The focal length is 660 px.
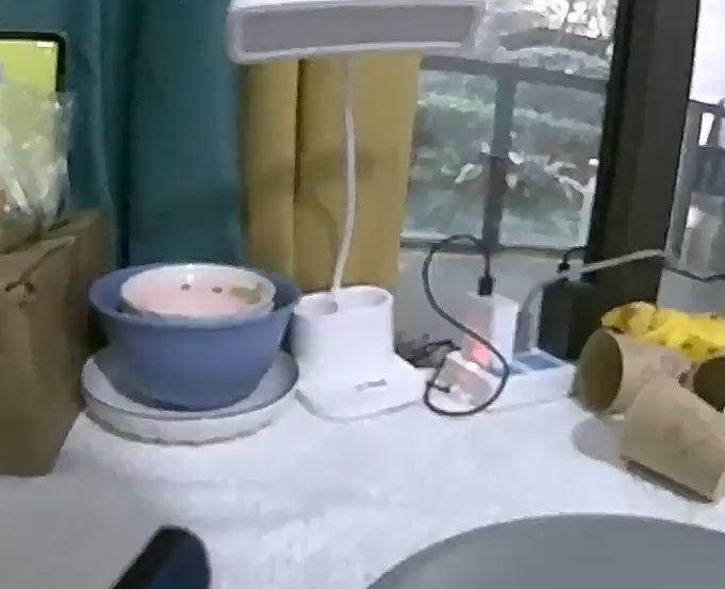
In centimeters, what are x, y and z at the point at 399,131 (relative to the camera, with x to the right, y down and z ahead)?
(2.8, -13.7, 53.5)

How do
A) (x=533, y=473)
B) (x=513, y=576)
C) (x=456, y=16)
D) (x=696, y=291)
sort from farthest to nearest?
1. (x=696, y=291)
2. (x=533, y=473)
3. (x=456, y=16)
4. (x=513, y=576)

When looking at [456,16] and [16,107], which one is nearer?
[456,16]

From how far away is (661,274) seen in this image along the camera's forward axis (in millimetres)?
691

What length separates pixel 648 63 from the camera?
61.1 centimetres

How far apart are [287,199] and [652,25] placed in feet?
1.377

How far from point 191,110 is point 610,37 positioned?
0.468m

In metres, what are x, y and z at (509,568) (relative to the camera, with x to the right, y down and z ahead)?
(0.079, 0.153, 0.334)

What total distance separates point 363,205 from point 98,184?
246 millimetres

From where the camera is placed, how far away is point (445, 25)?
379mm

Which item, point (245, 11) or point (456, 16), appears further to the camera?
point (456, 16)

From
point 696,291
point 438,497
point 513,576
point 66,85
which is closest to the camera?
point 513,576

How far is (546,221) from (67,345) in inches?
20.79

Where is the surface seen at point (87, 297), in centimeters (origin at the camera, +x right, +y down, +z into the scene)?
(-22.4, -0.1, 49.7)

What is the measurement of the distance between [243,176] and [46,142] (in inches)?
6.76

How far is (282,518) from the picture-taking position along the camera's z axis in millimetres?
376

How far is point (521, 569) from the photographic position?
33.2 cm

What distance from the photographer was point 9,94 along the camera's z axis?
1.456ft

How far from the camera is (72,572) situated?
30.7 cm

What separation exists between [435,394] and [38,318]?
333 mm

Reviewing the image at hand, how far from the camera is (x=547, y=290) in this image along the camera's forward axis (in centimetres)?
58.8

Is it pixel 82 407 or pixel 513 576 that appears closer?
pixel 513 576

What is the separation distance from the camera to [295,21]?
1.165ft
